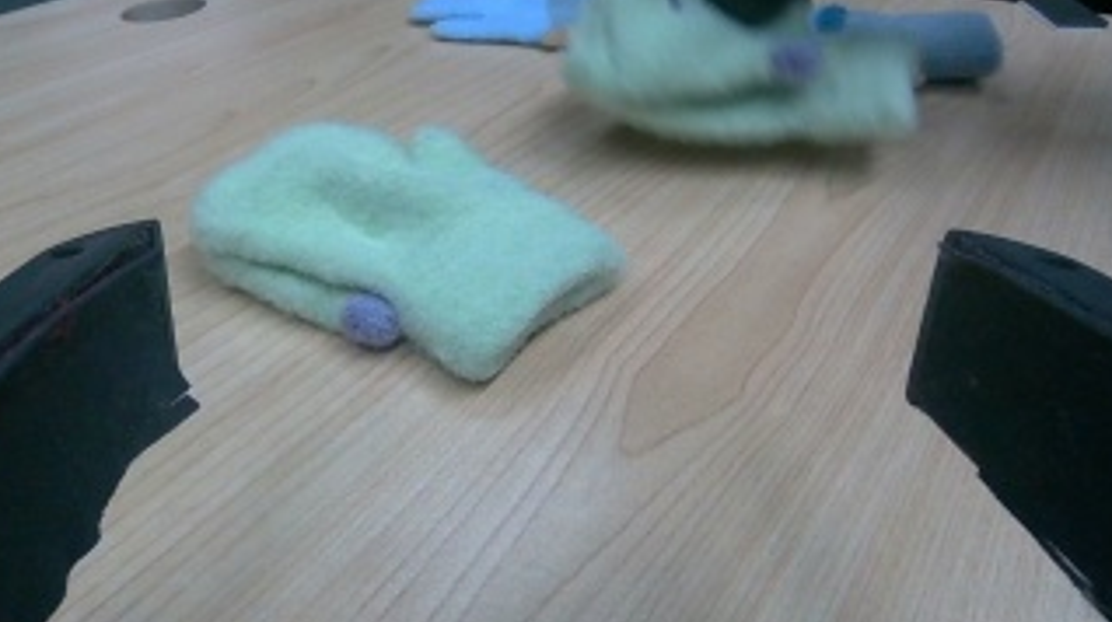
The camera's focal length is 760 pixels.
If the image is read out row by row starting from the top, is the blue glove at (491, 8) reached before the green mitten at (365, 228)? Yes
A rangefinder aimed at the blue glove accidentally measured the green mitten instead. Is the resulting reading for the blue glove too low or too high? Too low
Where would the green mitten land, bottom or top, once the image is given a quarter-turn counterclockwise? Bottom
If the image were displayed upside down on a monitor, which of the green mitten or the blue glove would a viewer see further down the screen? The blue glove
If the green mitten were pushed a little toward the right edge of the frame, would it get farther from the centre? No
